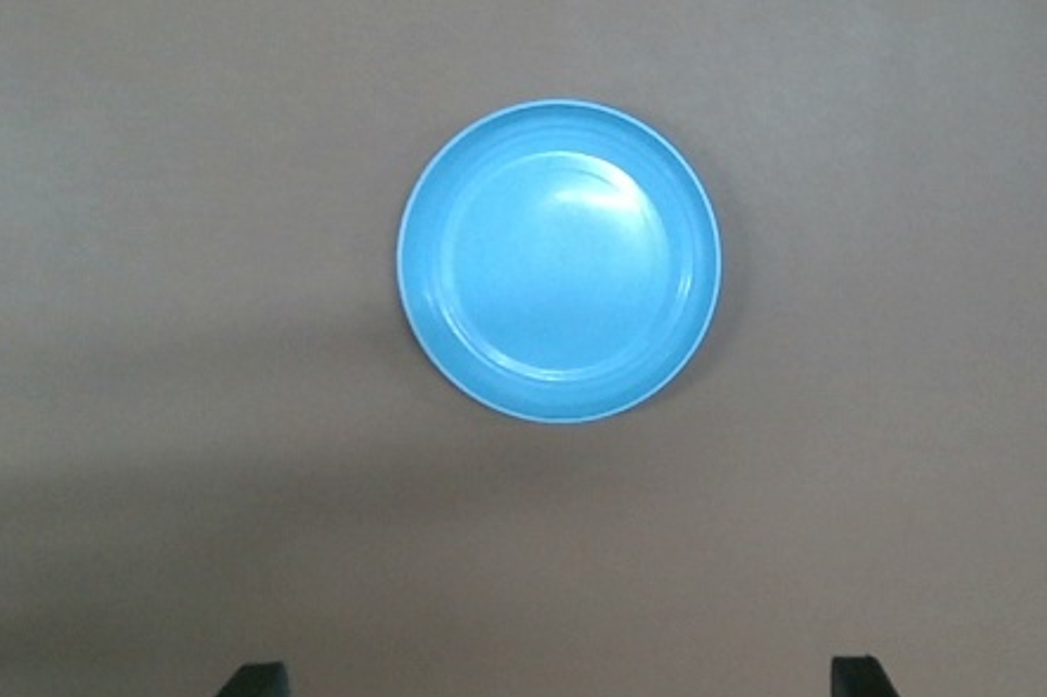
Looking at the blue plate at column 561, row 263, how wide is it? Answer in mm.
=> 199
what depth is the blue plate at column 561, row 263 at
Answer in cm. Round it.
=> 58
